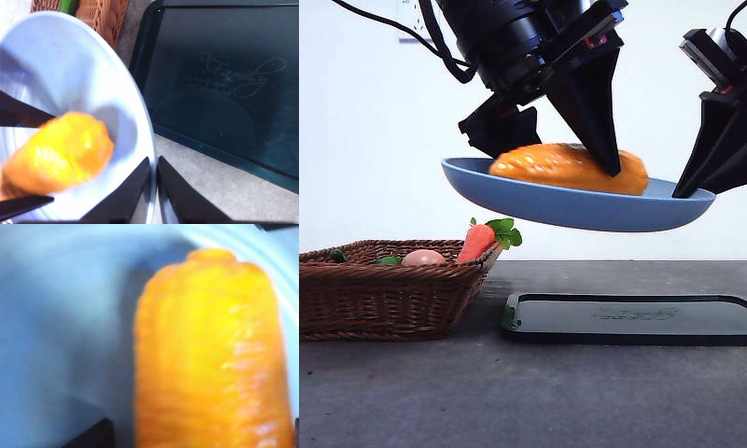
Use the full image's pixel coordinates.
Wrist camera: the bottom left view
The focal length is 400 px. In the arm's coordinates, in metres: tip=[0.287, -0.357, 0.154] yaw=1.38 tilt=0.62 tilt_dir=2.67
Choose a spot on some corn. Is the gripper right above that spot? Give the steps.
Corn: pixel (213, 402)
Spot straight below the gripper: (209, 428)
Error right in the image: about -0.004 m
Error up in the image: about 0.006 m
Image right, in the arm's axes = (cos(yaw), sin(yaw)) = (cos(1.38), sin(1.38)) = (0.190, 0.982)
Image up, in the arm's axes = (-sin(yaw), cos(yaw)) = (-0.982, 0.190)
Move = error right * image right + error up * image up = -0.004 * (0.190, 0.982) + 0.006 * (-0.982, 0.190) = (-0.007, -0.003) m
Goal = tip + move = (0.287, -0.357) + (-0.007, -0.003) = (0.280, -0.360) m
Distance to move = sqrt((-0.007)^2 + (-0.003)^2) = 0.008 m
Lined up (within 0.02 m)? 0.008 < 0.02, so yes
